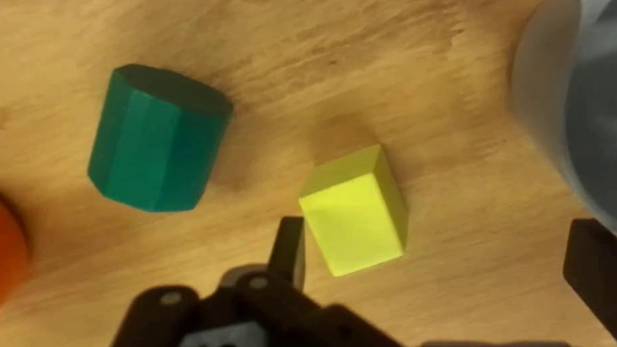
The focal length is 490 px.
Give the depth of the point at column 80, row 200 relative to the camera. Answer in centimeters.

around 20.4 cm

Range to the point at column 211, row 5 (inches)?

around 6.9 in

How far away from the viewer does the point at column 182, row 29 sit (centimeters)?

around 17.9 cm

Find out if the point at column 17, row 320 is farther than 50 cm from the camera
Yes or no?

no

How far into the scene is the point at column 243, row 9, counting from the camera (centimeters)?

around 17.5 cm

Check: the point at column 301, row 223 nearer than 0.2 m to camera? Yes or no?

yes

